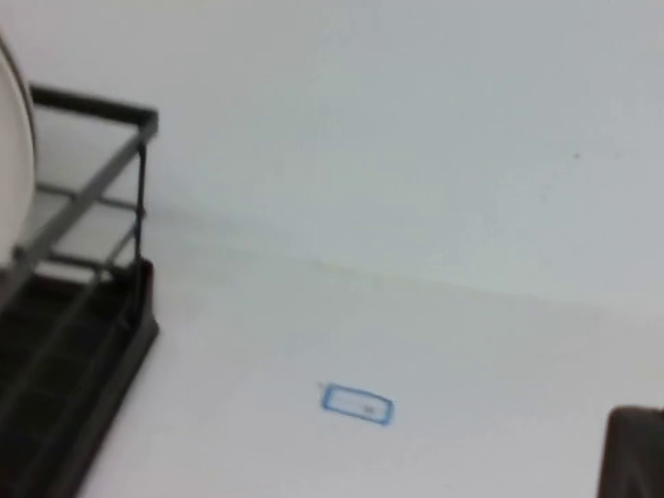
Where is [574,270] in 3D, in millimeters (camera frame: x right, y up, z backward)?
(166, -15, -568)

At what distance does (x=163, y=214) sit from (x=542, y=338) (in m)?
0.270

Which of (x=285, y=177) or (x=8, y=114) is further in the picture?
(x=285, y=177)

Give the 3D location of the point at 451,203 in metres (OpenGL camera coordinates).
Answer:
(0.080, 0.031, -0.553)

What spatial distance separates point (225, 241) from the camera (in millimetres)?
581

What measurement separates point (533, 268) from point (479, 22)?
17.5 centimetres

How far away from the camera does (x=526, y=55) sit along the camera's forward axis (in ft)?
1.649

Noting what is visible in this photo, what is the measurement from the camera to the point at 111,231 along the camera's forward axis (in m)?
0.557

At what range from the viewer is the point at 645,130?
518 millimetres

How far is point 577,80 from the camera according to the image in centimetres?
50.7

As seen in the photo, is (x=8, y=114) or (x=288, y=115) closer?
(x=8, y=114)

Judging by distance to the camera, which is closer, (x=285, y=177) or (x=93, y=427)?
(x=93, y=427)

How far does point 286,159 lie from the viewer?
55.0 cm

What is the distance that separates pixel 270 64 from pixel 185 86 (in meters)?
0.058

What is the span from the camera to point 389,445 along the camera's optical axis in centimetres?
42.2

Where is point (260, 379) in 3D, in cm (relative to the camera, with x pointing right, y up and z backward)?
(-3.9, -7.2, -45.4)

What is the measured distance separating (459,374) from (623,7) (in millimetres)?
235

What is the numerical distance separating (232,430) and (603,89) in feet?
0.991

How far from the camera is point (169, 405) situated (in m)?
0.425

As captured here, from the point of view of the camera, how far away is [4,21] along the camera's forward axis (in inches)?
20.60

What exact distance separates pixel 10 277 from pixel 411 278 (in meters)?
0.350
